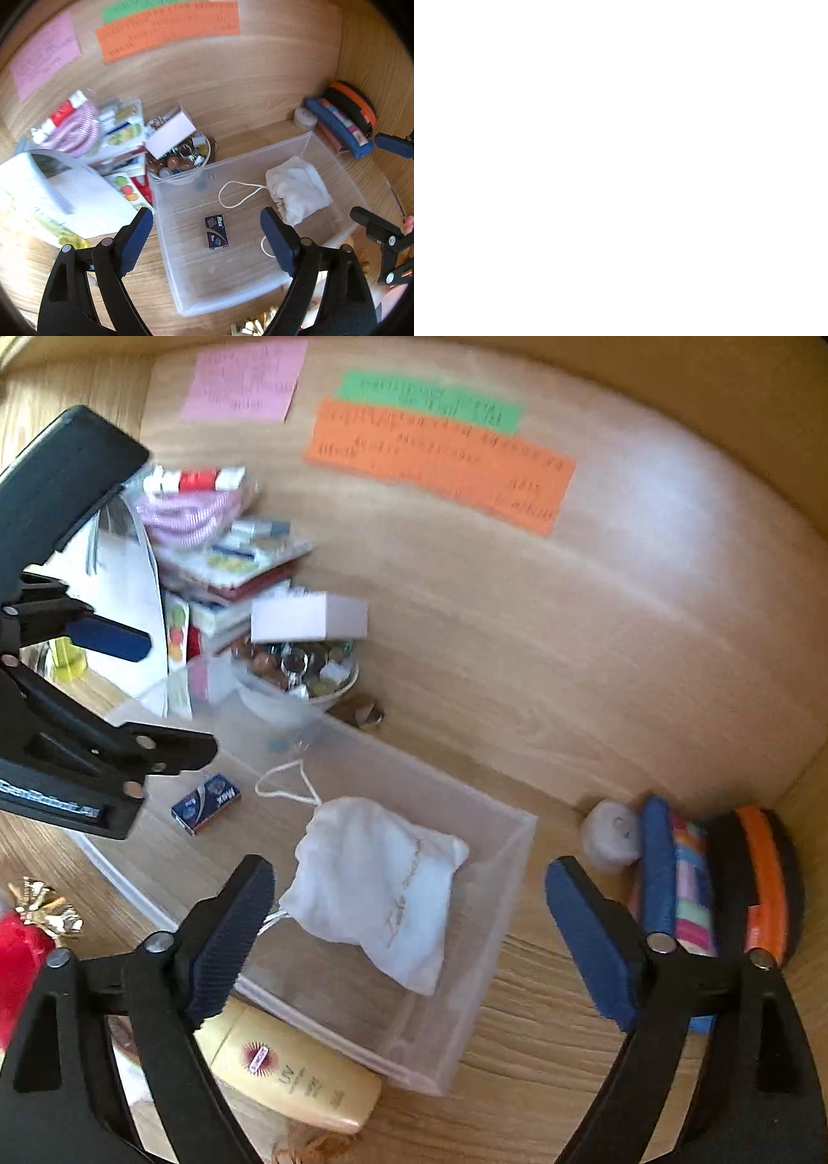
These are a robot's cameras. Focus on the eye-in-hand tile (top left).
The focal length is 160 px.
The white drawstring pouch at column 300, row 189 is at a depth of 175 mm.
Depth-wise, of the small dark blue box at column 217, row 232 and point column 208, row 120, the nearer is the small dark blue box at column 217, row 232.
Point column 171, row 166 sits 222 mm from the camera.
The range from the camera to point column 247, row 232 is 206 mm.
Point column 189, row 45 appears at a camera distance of 163 mm.
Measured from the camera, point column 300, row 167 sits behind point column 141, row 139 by 51 mm.
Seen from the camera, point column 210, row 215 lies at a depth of 228 mm.
